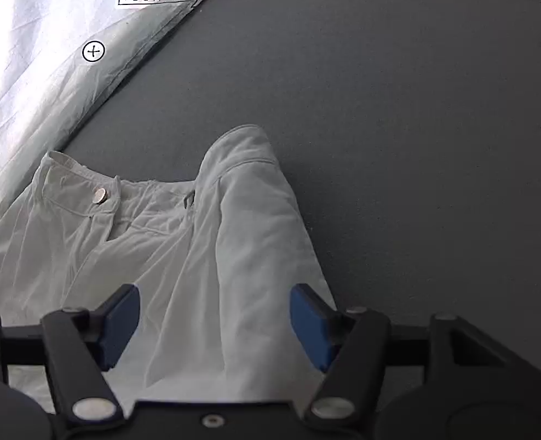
I'd like the distance from the camera to the buttoned waistband at x=121, y=200. (Unit: cm) Leave out the unit.
=> 34.3
Depth estimate for point x=350, y=277, please. (Unit: cm) Leave out the unit.
=> 22.5
depth of point x=441, y=74
(Unit: cm) Leave out the unit.
=> 25.3
